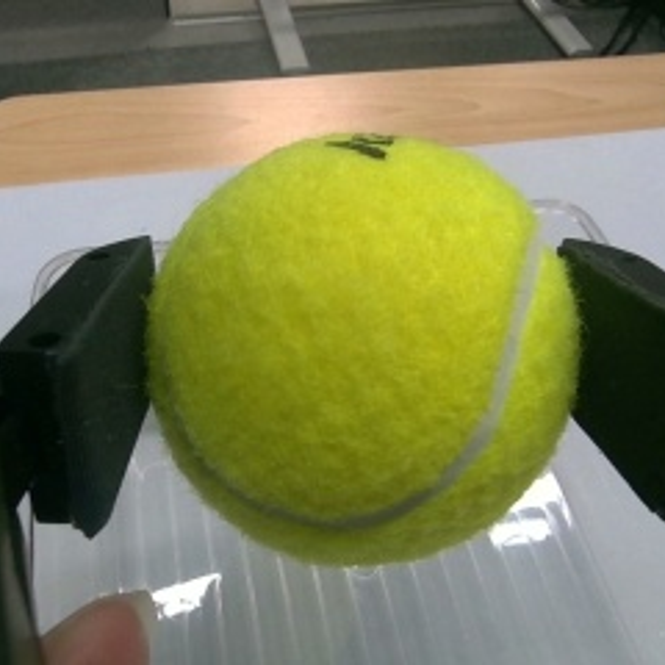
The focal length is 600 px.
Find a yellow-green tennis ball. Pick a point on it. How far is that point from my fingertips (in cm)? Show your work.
Where the fingertips would meet: at (342, 306), depth ≈ 10.8 cm
Yellow-green tennis ball: at (358, 339), depth ≈ 6.0 cm
Ahead = object depth − fingertip depth = 6.0 − 10.8 = -4.8 cm
Right of the fingertips ≈ 0.0 cm
Down from the fingertips ≈ 0.5 cm
Distance = √(ahead² + right² + down²) = √((-4.8)² + 0.0² + 0.5²) = 4.8 cm
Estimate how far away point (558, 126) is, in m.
0.37
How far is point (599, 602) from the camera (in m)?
0.19
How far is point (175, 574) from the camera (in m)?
0.18
